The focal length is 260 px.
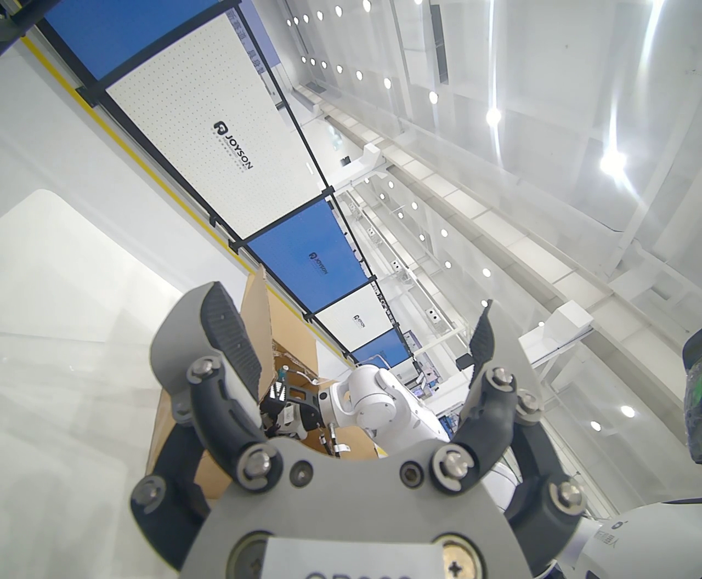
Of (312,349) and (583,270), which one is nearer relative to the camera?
(312,349)

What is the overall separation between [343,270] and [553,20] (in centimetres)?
743.2

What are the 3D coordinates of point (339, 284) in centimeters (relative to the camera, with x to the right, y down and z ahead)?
(-24.1, -7.5, 359.7)

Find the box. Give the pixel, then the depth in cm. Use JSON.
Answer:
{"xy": [262, 328], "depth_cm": 36.6}

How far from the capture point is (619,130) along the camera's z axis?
5.148 m

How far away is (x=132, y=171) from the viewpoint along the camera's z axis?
169.6 centimetres

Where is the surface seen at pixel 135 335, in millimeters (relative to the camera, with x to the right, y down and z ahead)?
(-389, 81, 442)

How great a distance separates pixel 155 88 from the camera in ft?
5.460

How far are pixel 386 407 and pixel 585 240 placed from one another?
924.9 centimetres

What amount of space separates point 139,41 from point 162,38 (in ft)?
0.468

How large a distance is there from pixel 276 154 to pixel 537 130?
7.850 meters

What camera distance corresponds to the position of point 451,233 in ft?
33.069

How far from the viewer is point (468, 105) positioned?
26.279 ft

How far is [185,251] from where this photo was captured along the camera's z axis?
1851 millimetres

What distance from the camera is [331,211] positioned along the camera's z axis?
2799 millimetres

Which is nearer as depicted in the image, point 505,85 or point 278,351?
point 278,351

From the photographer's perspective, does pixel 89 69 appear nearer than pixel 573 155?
Yes

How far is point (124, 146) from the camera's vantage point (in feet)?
5.652
